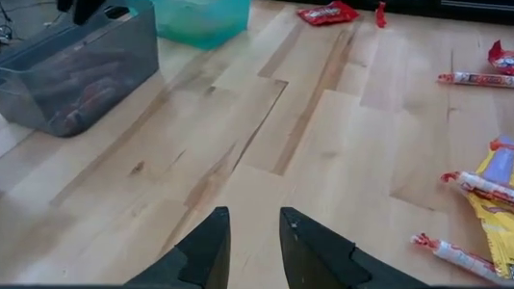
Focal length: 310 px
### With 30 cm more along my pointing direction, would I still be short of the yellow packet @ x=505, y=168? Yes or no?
no

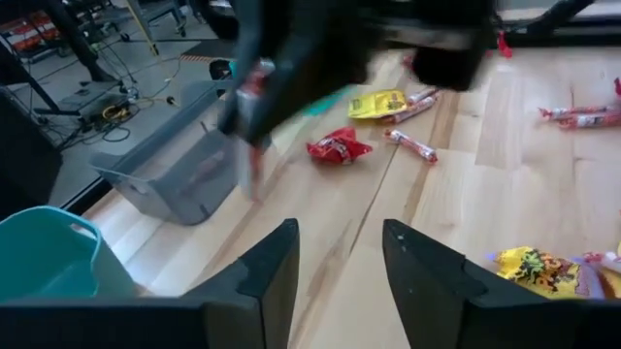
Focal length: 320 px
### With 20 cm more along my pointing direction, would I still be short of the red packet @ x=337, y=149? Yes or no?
yes

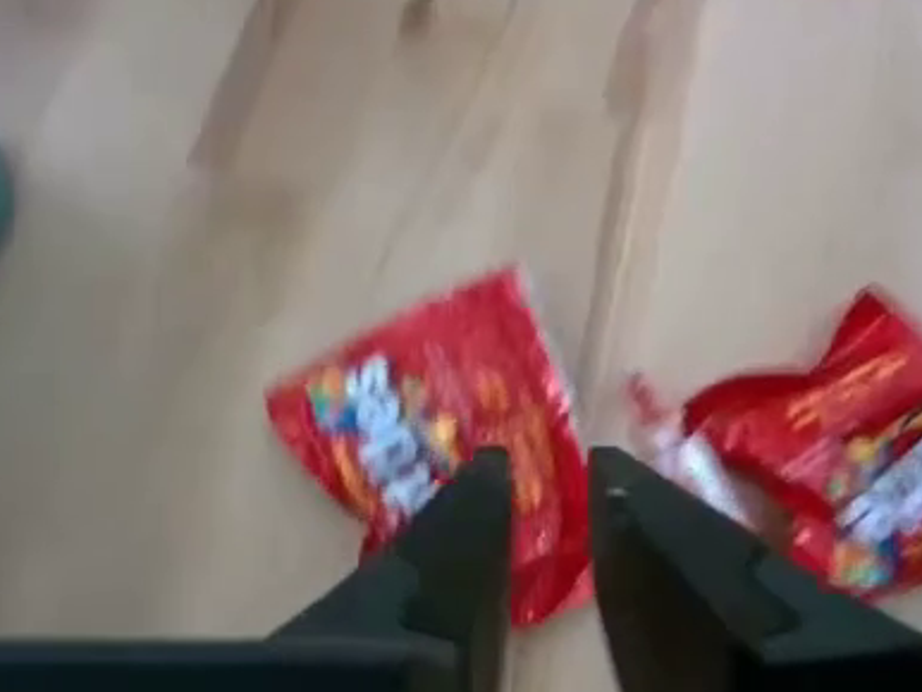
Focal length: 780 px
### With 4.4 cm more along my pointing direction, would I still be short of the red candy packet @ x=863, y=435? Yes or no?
yes

